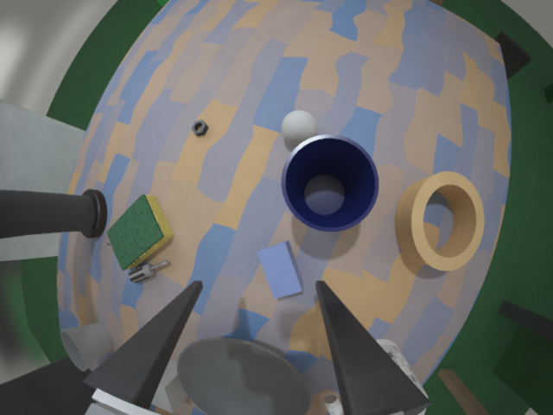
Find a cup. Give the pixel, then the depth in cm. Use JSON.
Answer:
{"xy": [330, 182], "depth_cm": 23.9}

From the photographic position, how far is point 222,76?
0.904 feet

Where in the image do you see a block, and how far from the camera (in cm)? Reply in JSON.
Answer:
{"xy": [281, 269], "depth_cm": 21.5}

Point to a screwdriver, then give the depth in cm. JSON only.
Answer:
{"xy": [144, 271], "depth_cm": 25.9}

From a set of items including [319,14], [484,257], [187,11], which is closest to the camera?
[484,257]

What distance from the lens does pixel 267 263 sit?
0.218 m

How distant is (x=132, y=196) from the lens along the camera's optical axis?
29.0 centimetres

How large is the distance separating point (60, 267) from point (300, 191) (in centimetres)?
58.8

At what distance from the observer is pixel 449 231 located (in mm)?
214

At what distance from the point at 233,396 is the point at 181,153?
1.226ft

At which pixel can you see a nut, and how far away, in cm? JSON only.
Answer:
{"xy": [198, 125], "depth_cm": 27.2}

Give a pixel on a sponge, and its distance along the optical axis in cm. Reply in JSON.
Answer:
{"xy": [139, 232], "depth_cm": 25.1}

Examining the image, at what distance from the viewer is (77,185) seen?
1.066ft

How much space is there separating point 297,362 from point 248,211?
0.211 meters

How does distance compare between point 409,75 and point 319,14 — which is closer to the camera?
point 409,75

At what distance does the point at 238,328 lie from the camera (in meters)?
0.252

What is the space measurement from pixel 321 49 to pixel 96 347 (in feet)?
2.054

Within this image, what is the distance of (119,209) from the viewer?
29.5 centimetres

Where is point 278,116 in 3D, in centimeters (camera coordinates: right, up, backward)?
(0.3, 11.5, -25.8)

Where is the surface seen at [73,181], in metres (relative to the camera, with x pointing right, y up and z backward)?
(-0.449, 0.058, -0.330)

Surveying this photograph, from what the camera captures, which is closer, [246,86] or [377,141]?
[377,141]

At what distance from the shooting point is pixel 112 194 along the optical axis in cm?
30.0

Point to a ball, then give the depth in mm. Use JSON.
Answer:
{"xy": [299, 127], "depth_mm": 214}
